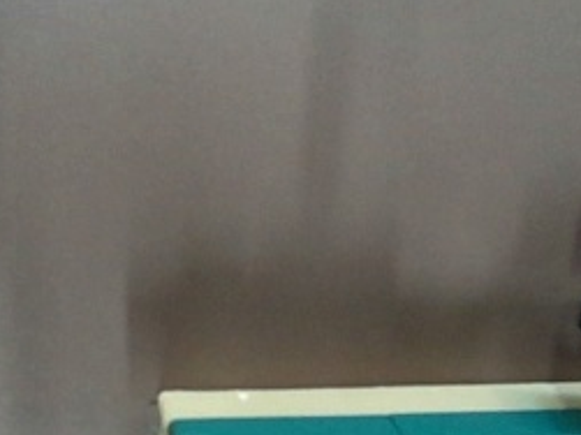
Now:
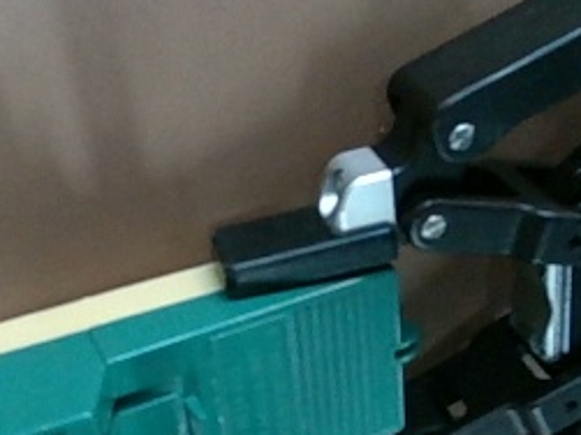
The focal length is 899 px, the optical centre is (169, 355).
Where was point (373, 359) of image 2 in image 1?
out of view
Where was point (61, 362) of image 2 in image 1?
out of view
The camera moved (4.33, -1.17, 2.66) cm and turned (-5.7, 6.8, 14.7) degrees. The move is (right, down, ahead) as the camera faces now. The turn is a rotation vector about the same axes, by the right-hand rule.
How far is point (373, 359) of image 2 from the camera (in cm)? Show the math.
In image 1: out of view, so can't triangulate
Depth ≈ 20.1 cm
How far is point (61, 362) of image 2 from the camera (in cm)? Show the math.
In image 1: out of view, so can't triangulate
Depth ≈ 18.0 cm
